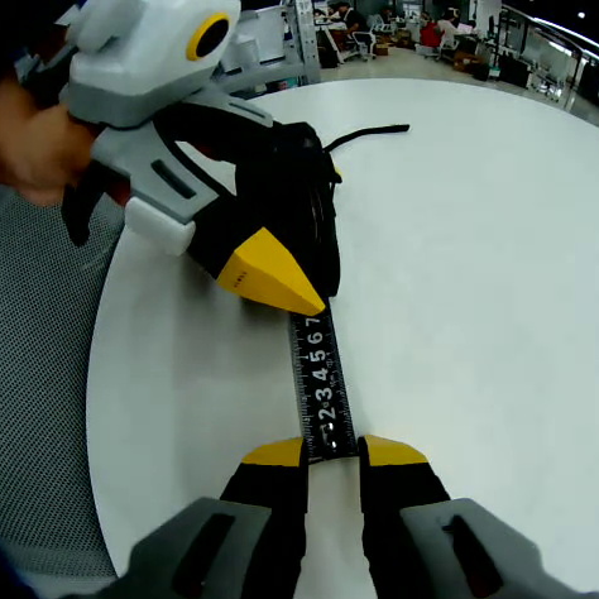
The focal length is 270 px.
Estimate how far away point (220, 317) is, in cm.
15.9
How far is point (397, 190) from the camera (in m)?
0.194
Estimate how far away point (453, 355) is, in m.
0.136
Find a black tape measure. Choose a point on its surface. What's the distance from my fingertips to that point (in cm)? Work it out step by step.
Where the fingertips would meet: pixel (344, 434), depth: about 12.5 cm
Black tape measure: pixel (327, 430), depth: about 11.1 cm
Forward = object depth - fingertip depth = 11.1 - 12.5 = -1.4 cm
Right of the fingertips: about -0.8 cm
Down from the fingertips: about -0.9 cm
Distance = sqrt(forward^2 + right^2 + down^2) = sqrt((-1.4)^2 + (-0.8)^2 + (-0.9)^2) = 1.8 cm
